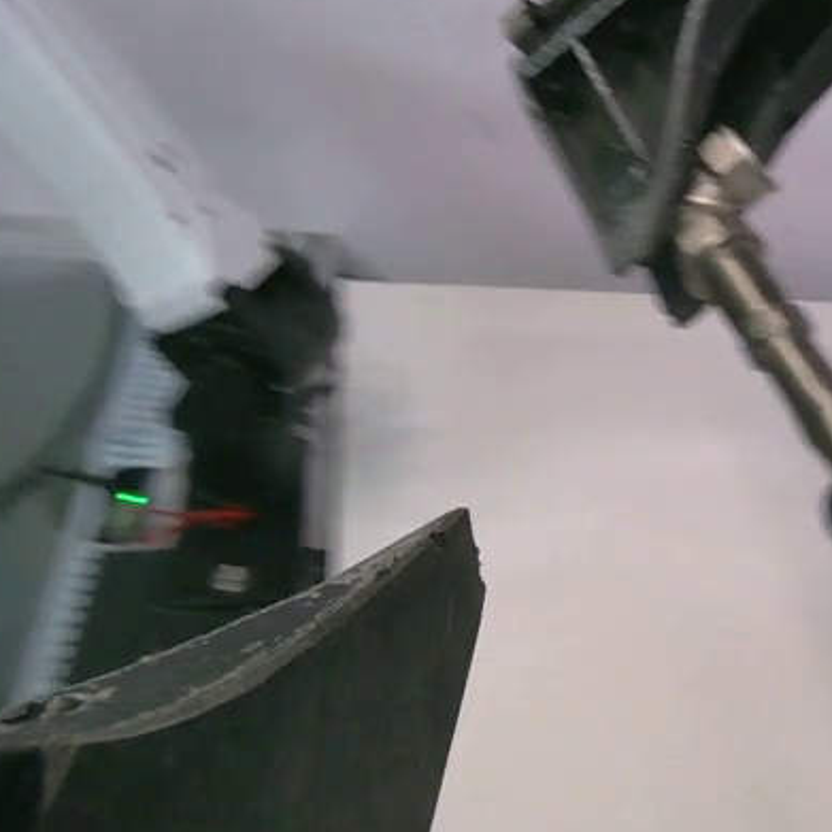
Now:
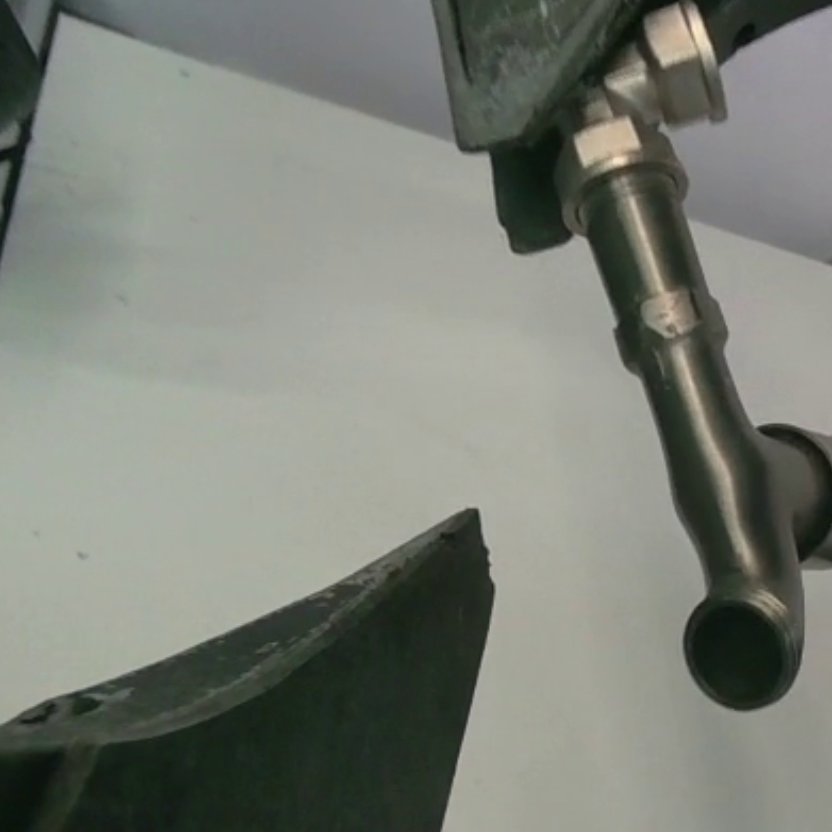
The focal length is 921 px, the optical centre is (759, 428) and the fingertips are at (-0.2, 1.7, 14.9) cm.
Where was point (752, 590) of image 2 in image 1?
out of view
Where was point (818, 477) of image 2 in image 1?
out of view
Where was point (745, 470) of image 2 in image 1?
out of view
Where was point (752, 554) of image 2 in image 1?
out of view
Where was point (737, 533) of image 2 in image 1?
out of view
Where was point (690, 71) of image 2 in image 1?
[742, 169]
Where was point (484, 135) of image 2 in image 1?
[623, 260]
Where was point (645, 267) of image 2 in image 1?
[744, 297]
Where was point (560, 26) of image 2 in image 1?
[650, 178]
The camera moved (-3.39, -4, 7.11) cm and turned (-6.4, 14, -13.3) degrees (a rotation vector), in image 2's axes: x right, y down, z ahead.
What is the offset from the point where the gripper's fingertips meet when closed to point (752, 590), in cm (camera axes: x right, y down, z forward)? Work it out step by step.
In image 1: out of view, so can't triangulate
Depth ≈ 14.1 cm
Right of the camera = (x - centre x) * depth / focal length = (752 - 759) * 14.1 / 921 = -0.1 cm
Down from the camera = (y - centre y) * depth / focal length = (590 - 428) * 14.1 / 921 = 2.5 cm
Offset = (right, down, depth) - fingertips = (-0.1, 2.5, 14.1) - (-0.2, 1.7, 14.9) = (0.1, 0.8, -0.8) cm
Would the fingertips close on that exact spot? yes
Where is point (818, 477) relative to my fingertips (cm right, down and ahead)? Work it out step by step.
In image 1: out of view, so can't triangulate
Depth ≈ 17.2 cm
Right of the camera = (x - centre x) * depth / focal length = (818 - 759) * 17.2 / 921 = 1.1 cm
Down from the camera = (y - centre y) * depth / focal length = (477 - 428) * 17.2 / 921 = 0.9 cm
Offset = (right, down, depth) - fingertips = (1.1, 0.9, 17.2) - (-0.2, 1.7, 14.9) = (1.3, -0.8, 2.3) cm
Would the fingertips close on that exact spot? no
